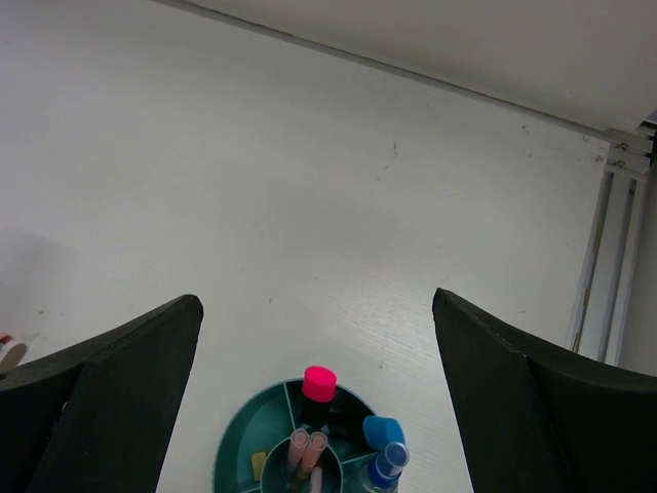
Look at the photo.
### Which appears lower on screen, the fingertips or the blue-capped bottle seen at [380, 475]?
The blue-capped bottle seen at [380, 475]

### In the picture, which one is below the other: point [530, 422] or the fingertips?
Point [530, 422]

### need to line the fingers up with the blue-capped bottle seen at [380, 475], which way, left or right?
Right

